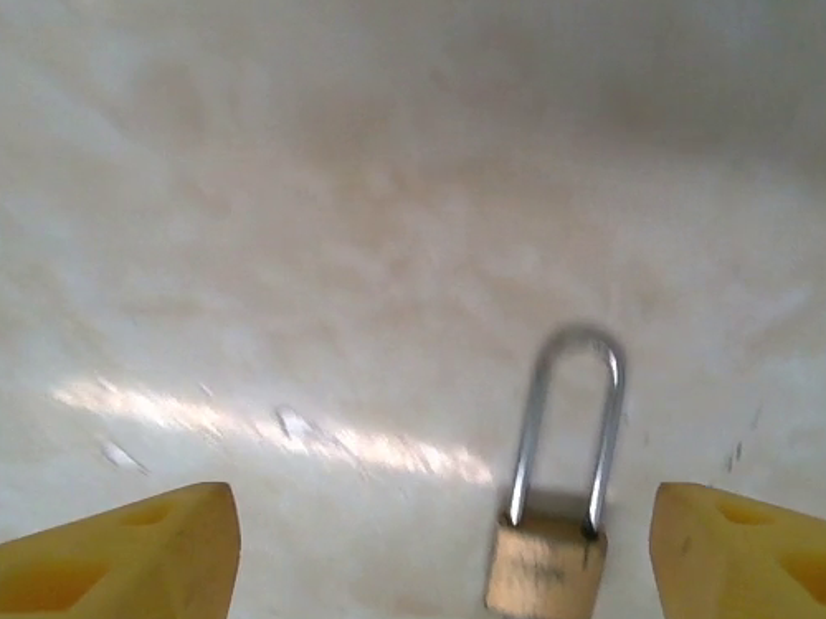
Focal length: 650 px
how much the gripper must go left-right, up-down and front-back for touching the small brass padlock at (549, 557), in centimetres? About 2.8 cm to the right, 6.9 cm down and 5.2 cm forward.
